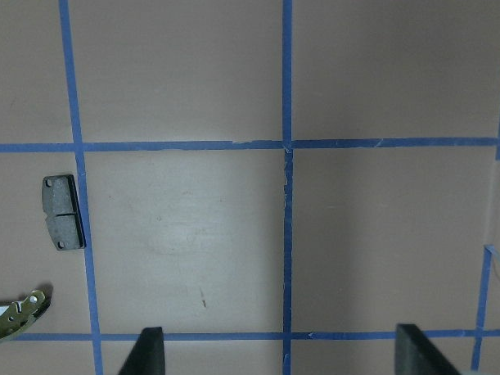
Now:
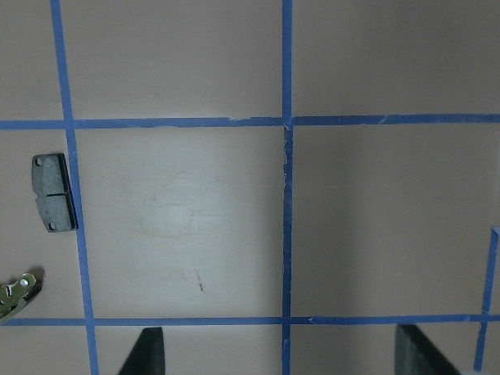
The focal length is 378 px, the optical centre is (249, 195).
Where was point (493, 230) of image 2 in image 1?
[486, 248]
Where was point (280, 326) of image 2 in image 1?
[281, 341]
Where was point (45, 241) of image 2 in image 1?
[54, 259]
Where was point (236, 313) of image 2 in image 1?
[238, 328]
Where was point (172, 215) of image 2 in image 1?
[176, 234]
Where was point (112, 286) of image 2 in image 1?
[118, 302]
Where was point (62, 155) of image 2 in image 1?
[71, 176]
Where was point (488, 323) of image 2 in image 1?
[483, 338]
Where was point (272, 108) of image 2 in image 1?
[273, 132]
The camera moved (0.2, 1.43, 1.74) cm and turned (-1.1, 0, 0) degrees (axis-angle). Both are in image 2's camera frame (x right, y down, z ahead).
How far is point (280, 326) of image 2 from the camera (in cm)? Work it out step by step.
Same point in image 1: (281, 341)
Lens distortion: small
Without the rotation = (281, 341) rotated by (1.1, 0, 0) degrees = (281, 333)
Parallax in y = 333 - 326 = 7 px, too small to triangulate
Estimated depth ~ 46.6 cm
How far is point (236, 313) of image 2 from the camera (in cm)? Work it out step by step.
Same point in image 1: (238, 328)
Lens distortion: small
Without the rotation = (238, 328) rotated by (1.1, 0, 0) degrees = (238, 320)
Parallax in y = 320 - 313 = 7 px, too small to triangulate
Estimated depth ~ 46.3 cm
